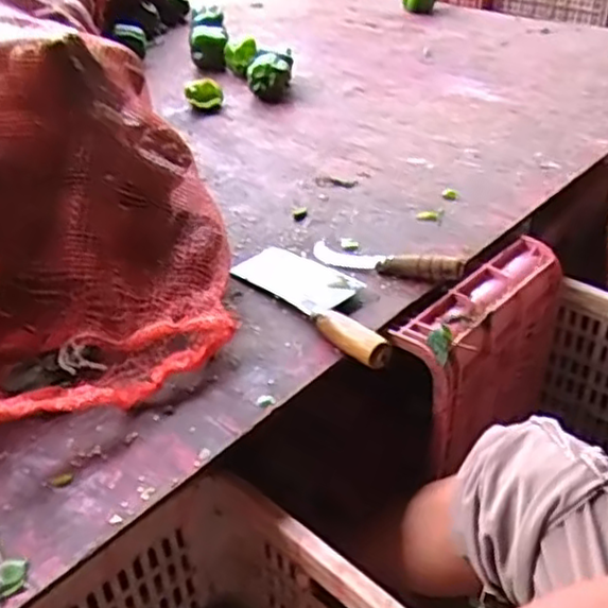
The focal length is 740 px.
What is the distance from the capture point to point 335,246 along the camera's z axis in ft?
3.021

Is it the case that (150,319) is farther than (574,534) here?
Yes

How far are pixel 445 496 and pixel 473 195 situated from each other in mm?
457

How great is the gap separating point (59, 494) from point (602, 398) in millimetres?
729

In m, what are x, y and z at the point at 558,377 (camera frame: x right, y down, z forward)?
(0.362, 0.104, 1.056)

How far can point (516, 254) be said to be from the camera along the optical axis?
0.920 metres

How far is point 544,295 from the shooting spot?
3.086 ft

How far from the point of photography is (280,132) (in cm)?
124.6

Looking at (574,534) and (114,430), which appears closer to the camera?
(574,534)

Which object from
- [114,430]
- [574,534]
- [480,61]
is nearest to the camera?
[574,534]

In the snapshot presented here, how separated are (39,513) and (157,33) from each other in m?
1.467

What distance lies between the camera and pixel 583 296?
0.951 meters

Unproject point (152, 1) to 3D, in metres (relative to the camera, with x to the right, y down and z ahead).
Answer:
(-0.365, -0.728, 1.756)

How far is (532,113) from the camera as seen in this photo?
1240 mm

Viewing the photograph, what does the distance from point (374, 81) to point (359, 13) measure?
19.89 inches

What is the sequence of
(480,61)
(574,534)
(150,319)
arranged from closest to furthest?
(574,534)
(150,319)
(480,61)

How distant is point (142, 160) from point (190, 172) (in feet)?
0.210

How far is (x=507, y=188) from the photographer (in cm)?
101.9

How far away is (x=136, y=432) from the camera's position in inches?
26.70

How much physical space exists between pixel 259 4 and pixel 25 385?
5.019ft

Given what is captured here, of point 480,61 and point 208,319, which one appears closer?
point 208,319

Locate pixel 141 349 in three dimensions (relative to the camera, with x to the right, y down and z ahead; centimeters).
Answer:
(-16.4, 4.6, 74.3)

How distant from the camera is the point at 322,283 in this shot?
84.5cm
